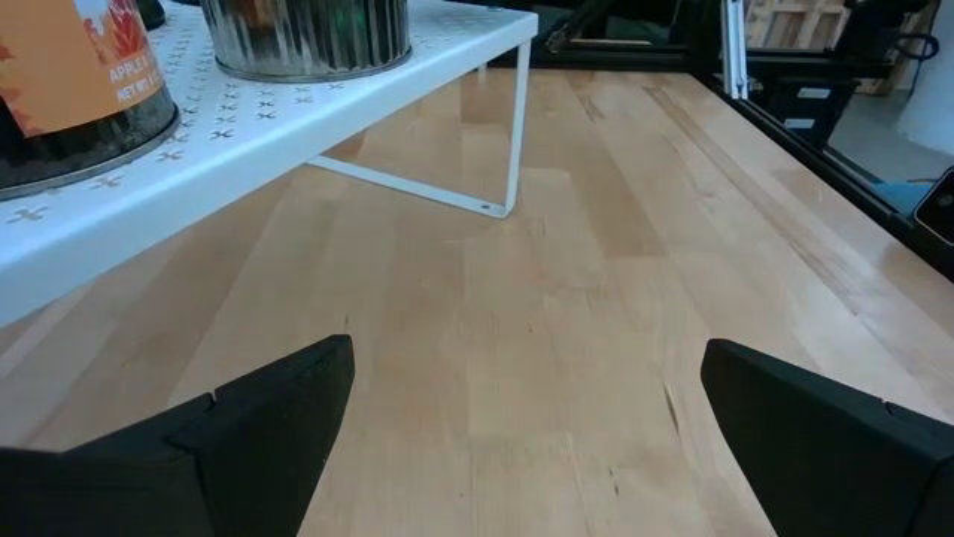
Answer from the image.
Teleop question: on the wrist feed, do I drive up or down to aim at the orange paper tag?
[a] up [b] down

a

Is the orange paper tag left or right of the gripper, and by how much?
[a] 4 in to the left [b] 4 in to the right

a

